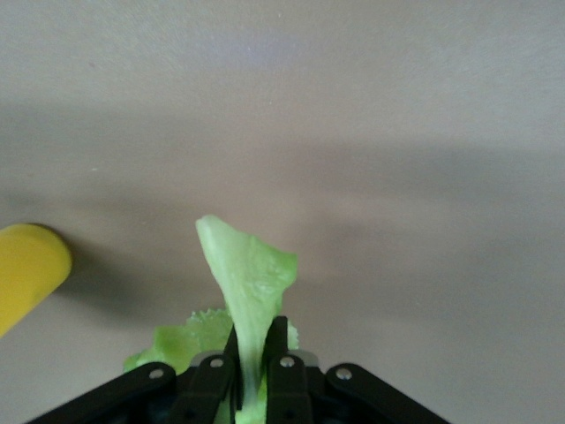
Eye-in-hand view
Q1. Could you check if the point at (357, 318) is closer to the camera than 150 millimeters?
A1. No.

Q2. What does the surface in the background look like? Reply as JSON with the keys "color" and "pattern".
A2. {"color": "greyish beige", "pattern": "plain"}

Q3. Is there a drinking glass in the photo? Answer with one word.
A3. No

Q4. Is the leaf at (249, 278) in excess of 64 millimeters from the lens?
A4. Yes.

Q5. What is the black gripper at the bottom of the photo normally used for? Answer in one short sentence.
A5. It is used for grasping and holding objects.

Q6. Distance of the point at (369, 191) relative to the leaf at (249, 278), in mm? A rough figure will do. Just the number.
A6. 92

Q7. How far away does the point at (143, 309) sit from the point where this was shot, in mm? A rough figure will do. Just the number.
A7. 221

